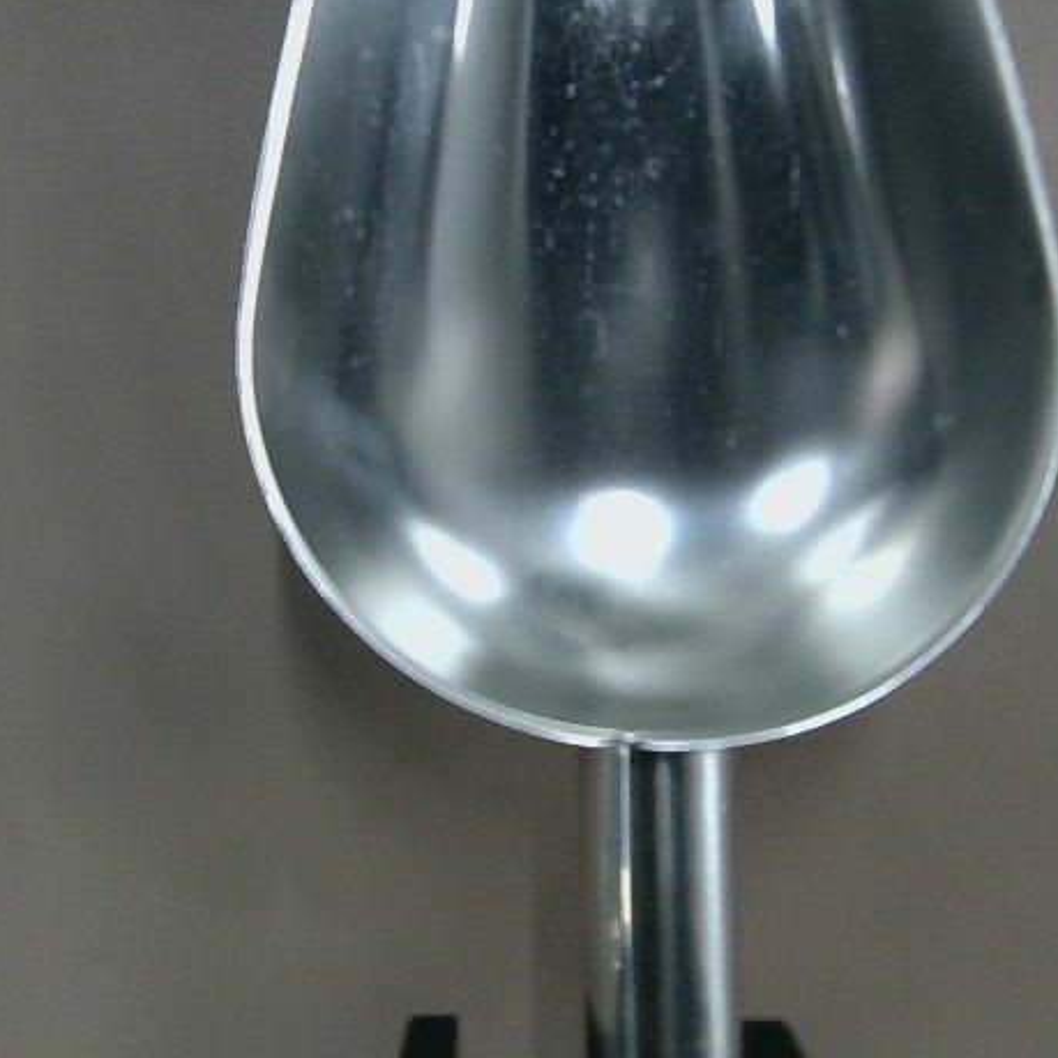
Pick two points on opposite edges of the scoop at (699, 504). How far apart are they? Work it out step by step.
Physical size ≈ 9.4 cm
Edges: (270, 504), (1040, 504)
Size in the image = 1040 - 270 = 770 px
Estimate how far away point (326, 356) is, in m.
0.147
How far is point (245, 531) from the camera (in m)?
0.171
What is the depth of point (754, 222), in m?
0.158
